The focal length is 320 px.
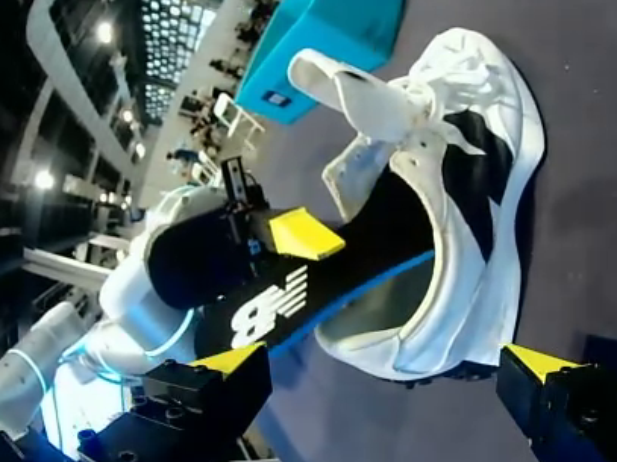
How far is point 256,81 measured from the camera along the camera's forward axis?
1.766 feet

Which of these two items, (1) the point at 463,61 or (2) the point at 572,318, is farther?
(1) the point at 463,61

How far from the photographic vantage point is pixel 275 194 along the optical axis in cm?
67.7

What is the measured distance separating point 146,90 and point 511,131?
24.405ft

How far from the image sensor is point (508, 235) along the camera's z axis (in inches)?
7.07

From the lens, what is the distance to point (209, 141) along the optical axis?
569.4cm

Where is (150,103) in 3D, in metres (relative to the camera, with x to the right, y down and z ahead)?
(-3.593, -2.677, 5.993)

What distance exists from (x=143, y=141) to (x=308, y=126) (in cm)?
673.3

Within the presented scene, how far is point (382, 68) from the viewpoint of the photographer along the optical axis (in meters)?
0.406

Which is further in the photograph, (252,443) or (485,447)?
(252,443)

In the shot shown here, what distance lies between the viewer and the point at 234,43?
18.726 feet

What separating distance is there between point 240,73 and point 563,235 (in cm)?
678.6

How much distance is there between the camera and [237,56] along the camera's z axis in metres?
5.808

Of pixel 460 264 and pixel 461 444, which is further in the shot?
pixel 461 444

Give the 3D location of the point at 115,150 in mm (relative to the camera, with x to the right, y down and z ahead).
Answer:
(-4197, -1632, 5752)

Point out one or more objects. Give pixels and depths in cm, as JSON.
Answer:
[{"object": "shoe", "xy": [470, 179], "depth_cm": 16.4}]

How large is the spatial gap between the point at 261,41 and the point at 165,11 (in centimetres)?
678.8

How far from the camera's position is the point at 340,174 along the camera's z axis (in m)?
0.199
